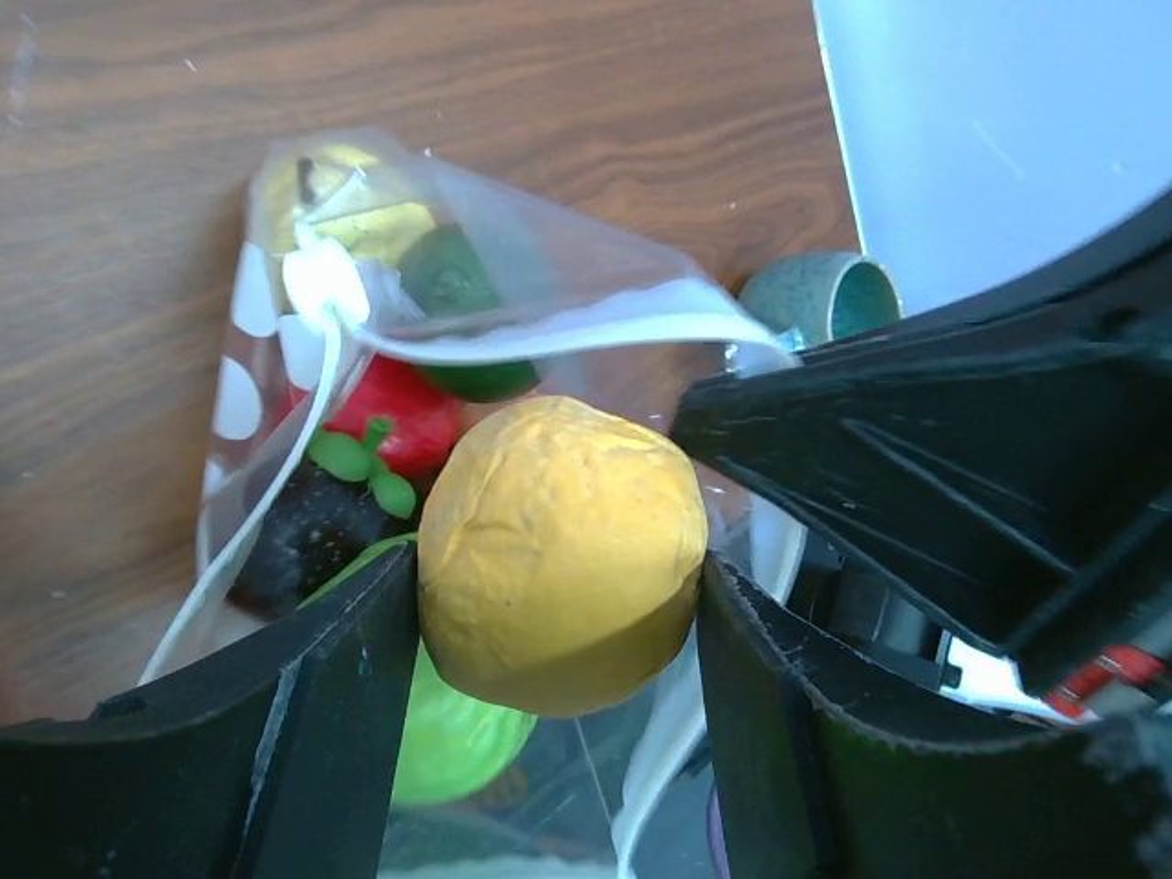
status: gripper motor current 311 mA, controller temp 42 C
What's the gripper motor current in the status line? The gripper motor current is 311 mA.
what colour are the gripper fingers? Black
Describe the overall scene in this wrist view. Black gripper fingers are holding a round, wrinkled yellow-orange object above an open, see-through drawstring bag with white polka dots. Inside the bag are other fruit- or vegetable-like items in yellow, dark green, red, dark purple-black and bright green. The bag sits on a wood-grain surface, with a small teal cup lying on its side and a pale blue panel nearby.
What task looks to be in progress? Moving fruit-like items into or out of a bag
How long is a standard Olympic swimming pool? A standard Olympic swimming pool is 50 metres long.
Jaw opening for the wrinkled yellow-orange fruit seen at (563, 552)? About 5.0 cm across.
